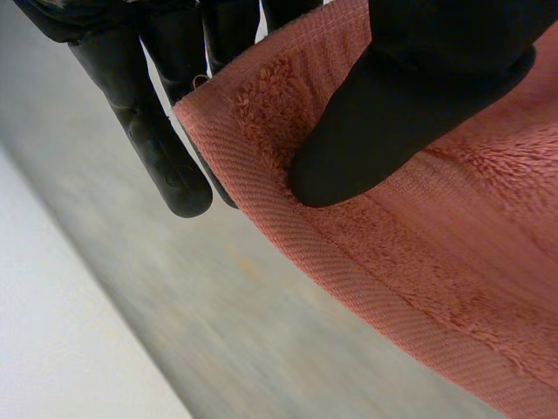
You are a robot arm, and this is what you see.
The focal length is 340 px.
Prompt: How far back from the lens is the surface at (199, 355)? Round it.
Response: 56 cm.

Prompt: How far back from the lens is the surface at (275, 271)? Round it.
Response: 57 cm.

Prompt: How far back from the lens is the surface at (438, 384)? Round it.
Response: 46 cm.

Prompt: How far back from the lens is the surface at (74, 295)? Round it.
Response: 60 cm.

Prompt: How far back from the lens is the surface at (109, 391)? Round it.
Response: 51 cm.

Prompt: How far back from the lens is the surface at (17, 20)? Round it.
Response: 93 cm.

